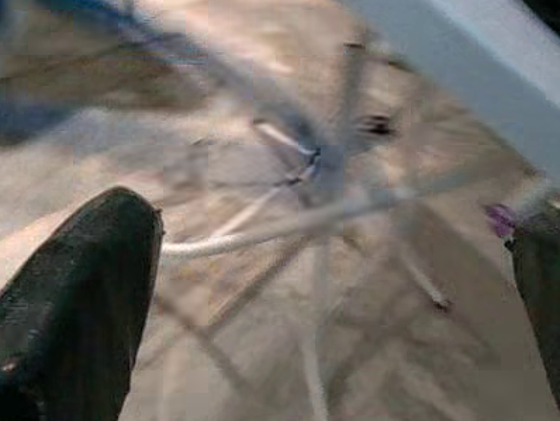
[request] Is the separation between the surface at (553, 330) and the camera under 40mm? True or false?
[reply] False
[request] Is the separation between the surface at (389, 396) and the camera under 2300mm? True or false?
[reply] True
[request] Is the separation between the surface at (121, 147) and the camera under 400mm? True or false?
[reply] False
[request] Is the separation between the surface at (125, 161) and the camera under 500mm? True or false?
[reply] False
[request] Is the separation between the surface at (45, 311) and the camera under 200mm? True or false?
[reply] True
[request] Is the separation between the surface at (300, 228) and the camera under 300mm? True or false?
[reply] False
